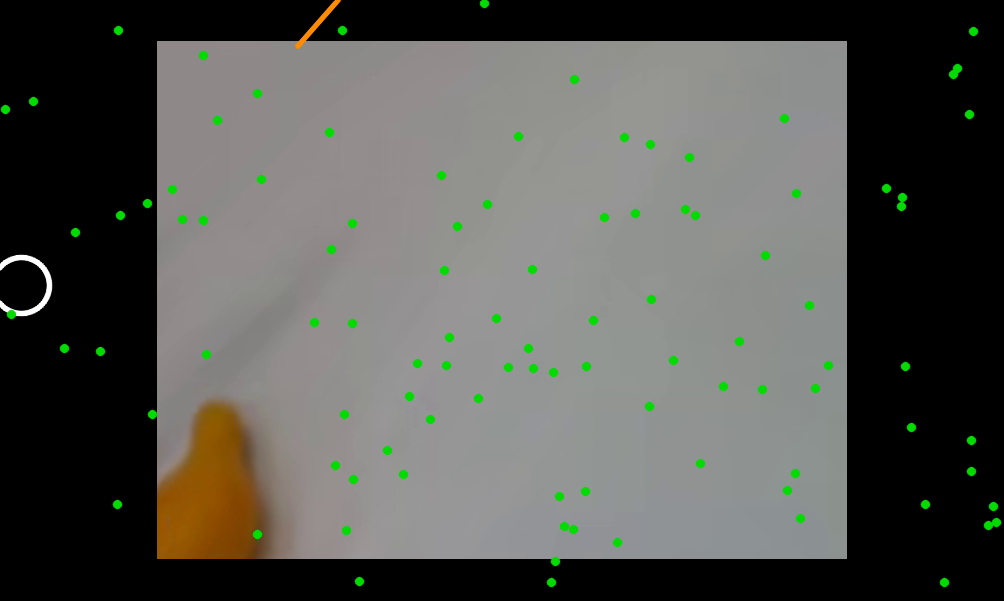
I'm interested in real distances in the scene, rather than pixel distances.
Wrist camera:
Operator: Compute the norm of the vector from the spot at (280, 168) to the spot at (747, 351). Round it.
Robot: 9 in
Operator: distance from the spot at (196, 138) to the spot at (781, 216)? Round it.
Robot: Roughly 10 in.
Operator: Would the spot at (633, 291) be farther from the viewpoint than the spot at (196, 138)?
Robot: Nope.
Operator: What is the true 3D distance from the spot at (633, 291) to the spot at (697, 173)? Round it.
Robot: Straight line: 2 in.
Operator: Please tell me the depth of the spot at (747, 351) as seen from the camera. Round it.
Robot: Around 15 in.
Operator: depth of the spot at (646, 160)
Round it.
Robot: Around 18 in.
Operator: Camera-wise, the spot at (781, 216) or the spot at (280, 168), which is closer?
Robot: Going with the spot at (781, 216).
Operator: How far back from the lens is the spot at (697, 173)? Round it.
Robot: About 17 in from the camera.
